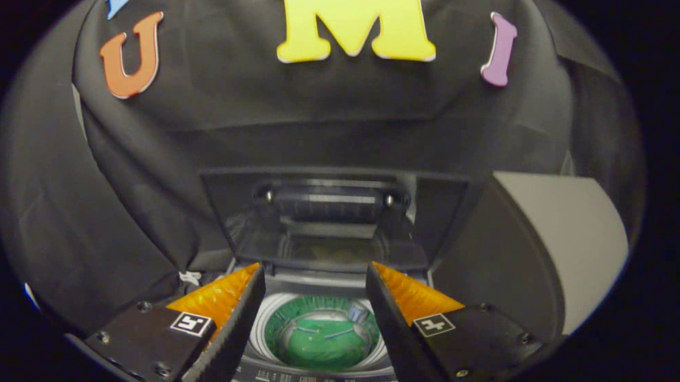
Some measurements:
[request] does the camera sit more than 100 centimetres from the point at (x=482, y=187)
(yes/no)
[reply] no
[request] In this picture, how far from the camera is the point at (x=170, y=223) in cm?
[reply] 71.5 centimetres
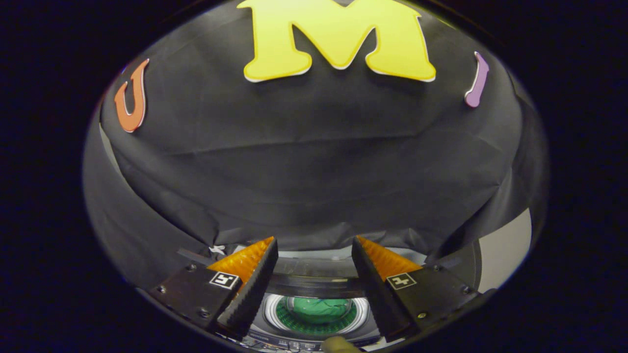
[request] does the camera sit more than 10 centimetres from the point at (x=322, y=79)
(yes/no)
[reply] yes
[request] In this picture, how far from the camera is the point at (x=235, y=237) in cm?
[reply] 78.3 centimetres
